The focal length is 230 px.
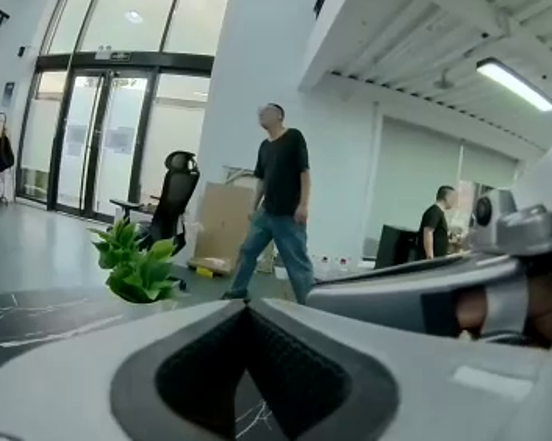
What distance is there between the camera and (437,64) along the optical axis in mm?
2065

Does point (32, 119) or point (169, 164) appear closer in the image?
point (169, 164)

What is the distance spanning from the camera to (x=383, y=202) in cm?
337.4

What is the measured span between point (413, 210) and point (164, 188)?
350.3 centimetres

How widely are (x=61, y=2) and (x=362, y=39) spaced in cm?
539.5

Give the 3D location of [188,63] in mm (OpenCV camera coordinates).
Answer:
(-1247, -2289, 2821)

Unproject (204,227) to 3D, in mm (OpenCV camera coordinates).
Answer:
(-866, 97, 2776)

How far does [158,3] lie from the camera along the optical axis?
2.573m

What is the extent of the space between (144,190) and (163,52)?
7.063 feet

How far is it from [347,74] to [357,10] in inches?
61.85

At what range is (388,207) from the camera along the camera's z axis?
3.398 m

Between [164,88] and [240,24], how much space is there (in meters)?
1.463

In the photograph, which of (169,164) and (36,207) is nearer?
(169,164)

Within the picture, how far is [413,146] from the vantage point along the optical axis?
3.298 meters

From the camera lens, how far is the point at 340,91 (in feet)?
9.533

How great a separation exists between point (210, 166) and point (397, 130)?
2.784m

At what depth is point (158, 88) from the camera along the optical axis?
292.9cm

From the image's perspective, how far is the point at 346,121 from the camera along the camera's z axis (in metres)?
3.005

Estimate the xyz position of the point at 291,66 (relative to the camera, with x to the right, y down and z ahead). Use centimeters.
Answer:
(25.4, -204.8, 276.3)

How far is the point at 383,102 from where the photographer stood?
3.013m

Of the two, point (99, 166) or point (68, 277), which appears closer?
point (68, 277)
